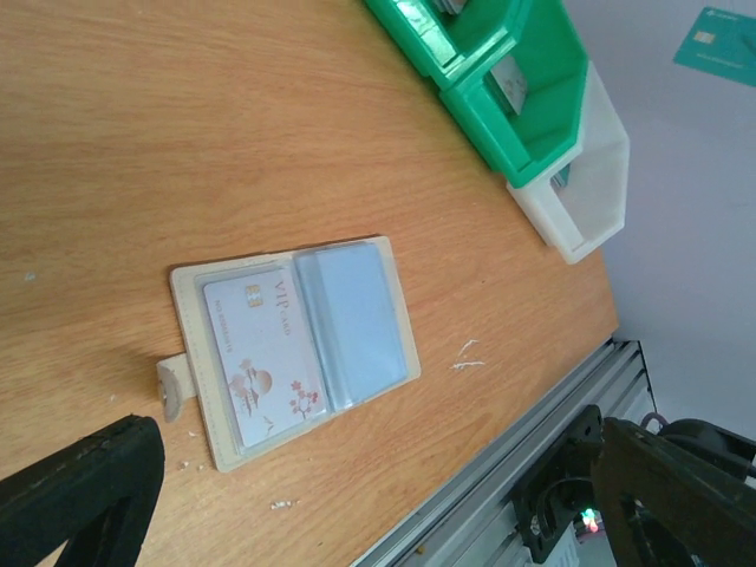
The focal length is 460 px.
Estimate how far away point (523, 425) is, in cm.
43.3
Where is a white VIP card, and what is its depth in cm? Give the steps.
Location: (272, 371)
Edges: (245, 277), (287, 428)
Apparent span = sqrt((287 - 245)^2 + (428 - 277)^2) = 157 px
Physical span ≈ 8.5 cm
Distance = focal length * physical span / apparent span = 460 * 8.5 / 157 = 24.9 cm
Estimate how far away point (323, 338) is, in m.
0.27
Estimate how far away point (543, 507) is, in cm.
40.9
